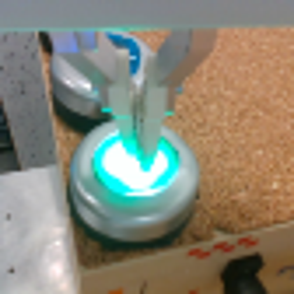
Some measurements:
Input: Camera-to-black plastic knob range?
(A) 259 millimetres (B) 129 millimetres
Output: A
